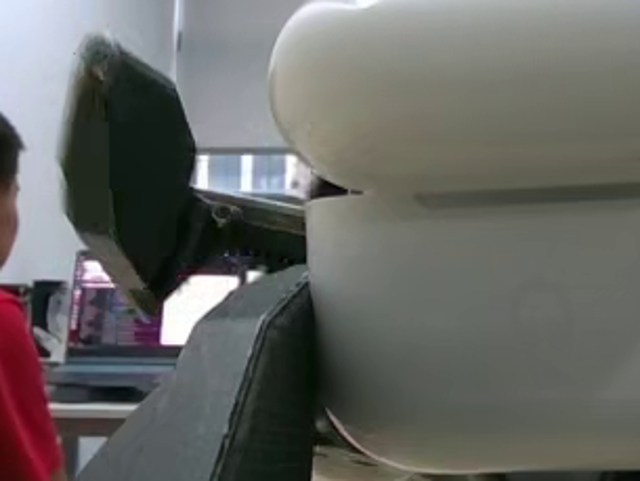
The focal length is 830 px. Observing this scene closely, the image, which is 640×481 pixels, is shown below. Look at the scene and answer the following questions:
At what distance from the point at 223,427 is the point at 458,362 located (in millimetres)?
30

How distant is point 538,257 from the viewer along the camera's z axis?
8.5 cm

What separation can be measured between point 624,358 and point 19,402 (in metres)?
1.018

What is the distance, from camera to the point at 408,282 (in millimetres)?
89

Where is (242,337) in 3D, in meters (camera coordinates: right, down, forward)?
(-0.007, 0.009, 0.083)

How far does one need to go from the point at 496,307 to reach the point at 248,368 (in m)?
0.027

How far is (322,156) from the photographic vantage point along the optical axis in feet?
0.286

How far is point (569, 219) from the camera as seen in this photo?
84mm

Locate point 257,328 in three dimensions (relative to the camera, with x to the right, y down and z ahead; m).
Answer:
(-0.006, 0.009, 0.084)

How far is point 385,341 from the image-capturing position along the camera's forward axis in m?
0.090

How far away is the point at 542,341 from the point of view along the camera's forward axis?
86mm

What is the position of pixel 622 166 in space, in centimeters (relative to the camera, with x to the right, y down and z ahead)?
(3.0, -0.7, 8.0)

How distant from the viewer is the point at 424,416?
9.0 centimetres

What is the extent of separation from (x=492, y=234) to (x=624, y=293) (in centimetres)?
1.5

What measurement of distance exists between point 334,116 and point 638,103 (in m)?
0.030

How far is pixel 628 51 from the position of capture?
7.4 cm

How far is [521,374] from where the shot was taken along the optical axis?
8.6 centimetres

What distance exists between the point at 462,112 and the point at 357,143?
11 mm
